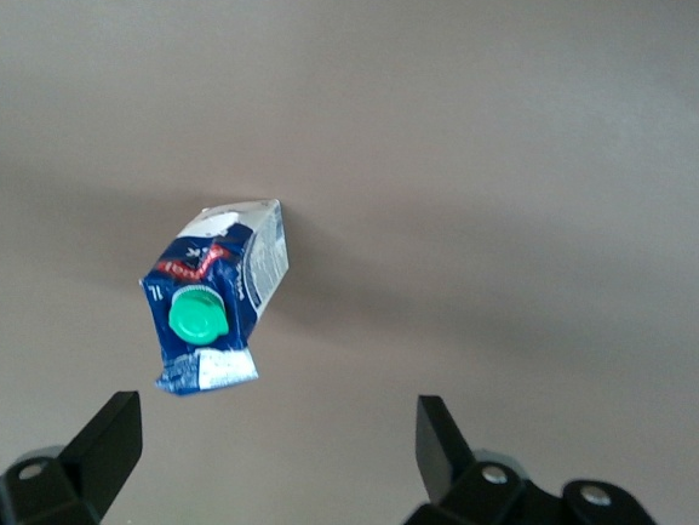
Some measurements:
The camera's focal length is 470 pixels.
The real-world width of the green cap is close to 3.4 centimeters.
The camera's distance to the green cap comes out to 26.5 centimeters.
